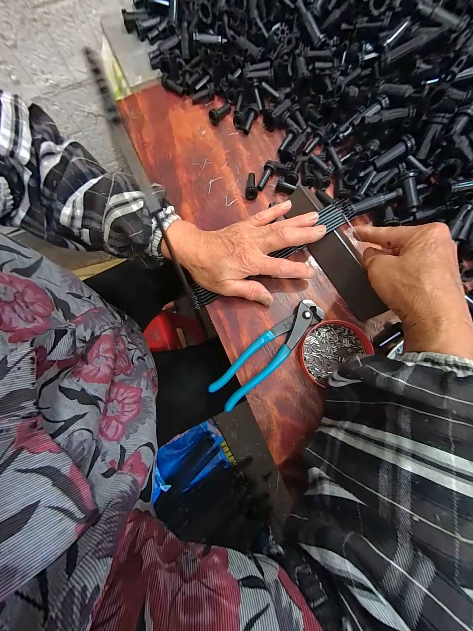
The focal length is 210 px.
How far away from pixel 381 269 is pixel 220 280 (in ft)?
0.53

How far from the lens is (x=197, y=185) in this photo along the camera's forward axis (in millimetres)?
321

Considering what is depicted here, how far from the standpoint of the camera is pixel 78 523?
0.390 feet

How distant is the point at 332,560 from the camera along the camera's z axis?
0.401 ft

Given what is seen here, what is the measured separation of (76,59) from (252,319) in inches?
26.61

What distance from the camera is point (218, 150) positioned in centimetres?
33.1

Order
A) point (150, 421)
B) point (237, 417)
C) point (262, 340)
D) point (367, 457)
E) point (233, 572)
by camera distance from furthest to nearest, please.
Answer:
point (237, 417) → point (262, 340) → point (150, 421) → point (367, 457) → point (233, 572)

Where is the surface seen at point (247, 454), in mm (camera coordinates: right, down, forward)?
(48, 620, 950)

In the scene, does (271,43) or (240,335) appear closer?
(240,335)

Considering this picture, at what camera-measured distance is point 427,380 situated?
0.469 feet

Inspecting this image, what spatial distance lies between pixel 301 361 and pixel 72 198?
30.9 cm

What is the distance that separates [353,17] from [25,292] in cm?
56.7

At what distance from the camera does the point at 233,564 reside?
0.427 feet

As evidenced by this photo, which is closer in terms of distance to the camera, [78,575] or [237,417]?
[78,575]

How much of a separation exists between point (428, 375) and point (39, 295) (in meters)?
0.31

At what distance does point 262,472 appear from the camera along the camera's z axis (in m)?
0.94

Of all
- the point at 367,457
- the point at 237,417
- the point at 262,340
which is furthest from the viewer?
the point at 237,417

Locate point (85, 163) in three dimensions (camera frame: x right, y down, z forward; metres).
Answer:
(-0.160, -0.161, 0.226)

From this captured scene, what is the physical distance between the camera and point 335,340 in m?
0.26

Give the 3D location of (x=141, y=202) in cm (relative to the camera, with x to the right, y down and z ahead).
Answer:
(-10.8, -12.9, 24.3)

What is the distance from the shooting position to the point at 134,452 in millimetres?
169

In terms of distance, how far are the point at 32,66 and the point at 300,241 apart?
678 millimetres

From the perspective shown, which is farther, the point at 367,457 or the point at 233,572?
the point at 367,457
